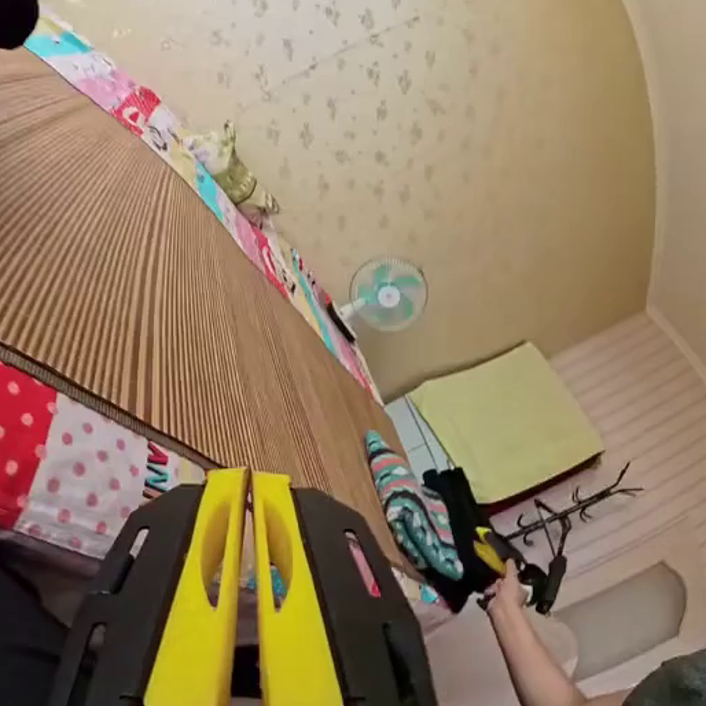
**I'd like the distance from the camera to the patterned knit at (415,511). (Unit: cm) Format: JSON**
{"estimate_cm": 98.5}

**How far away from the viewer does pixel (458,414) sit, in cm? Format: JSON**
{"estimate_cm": 304.0}

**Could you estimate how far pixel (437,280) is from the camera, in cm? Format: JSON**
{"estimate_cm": 271.4}

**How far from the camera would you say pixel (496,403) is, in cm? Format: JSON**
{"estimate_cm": 303.4}

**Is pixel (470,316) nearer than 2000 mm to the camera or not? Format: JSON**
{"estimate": false}

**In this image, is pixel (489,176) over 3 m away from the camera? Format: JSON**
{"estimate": false}

